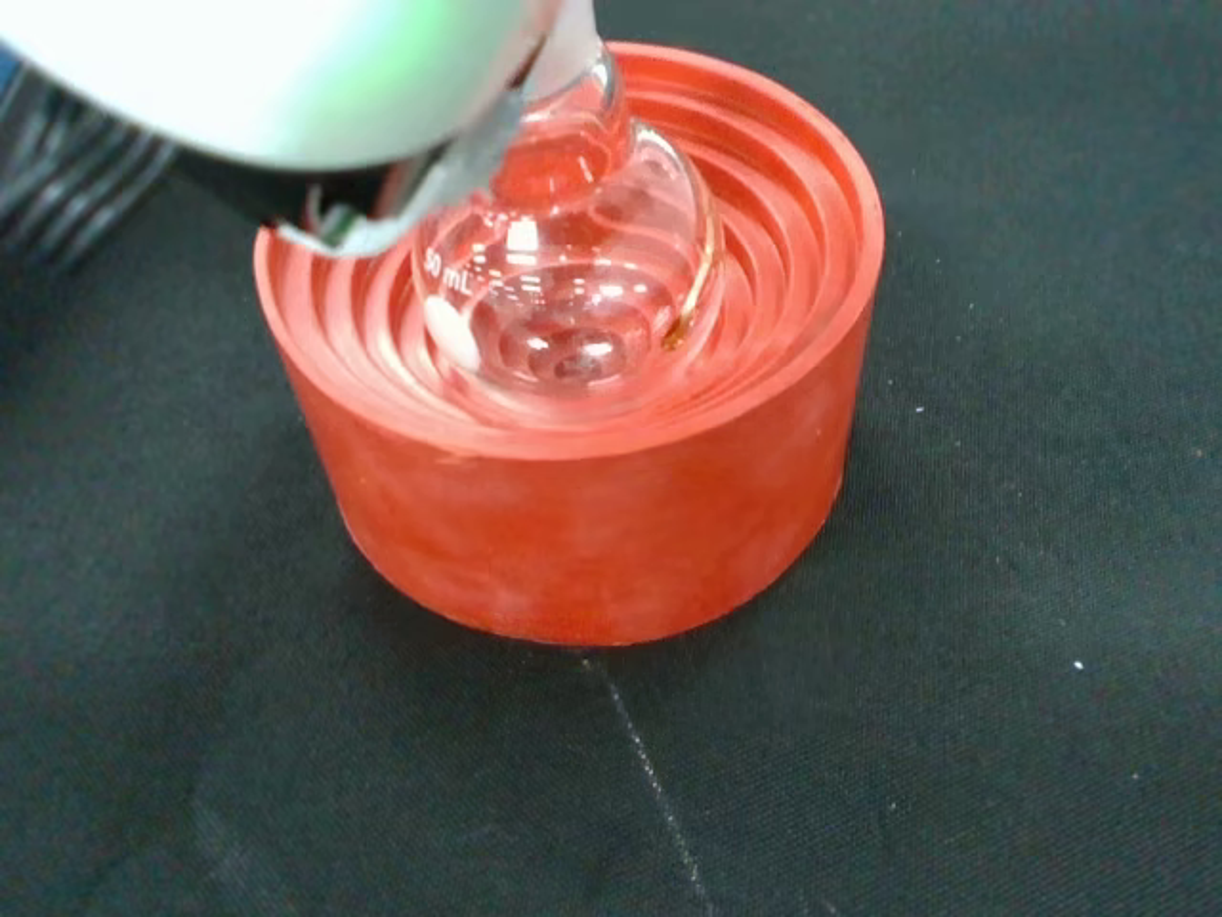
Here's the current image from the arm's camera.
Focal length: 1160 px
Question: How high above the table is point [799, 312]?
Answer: Its height is 1.5 in.

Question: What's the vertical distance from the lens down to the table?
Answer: It's 6.4 in up.

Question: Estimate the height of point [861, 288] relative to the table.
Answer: It's 1.8 in up.

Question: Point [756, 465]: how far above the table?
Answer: It's 1.3 in up.

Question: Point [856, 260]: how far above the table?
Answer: It's 1.7 in up.

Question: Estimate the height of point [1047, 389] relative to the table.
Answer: It's 0.0 in up.

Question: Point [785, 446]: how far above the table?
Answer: It's 1.3 in up.

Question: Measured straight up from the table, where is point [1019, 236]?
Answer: Its height is 0.0 in.

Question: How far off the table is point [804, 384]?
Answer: It's 1.7 in up.

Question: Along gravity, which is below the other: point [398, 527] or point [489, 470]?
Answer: It's point [398, 527].

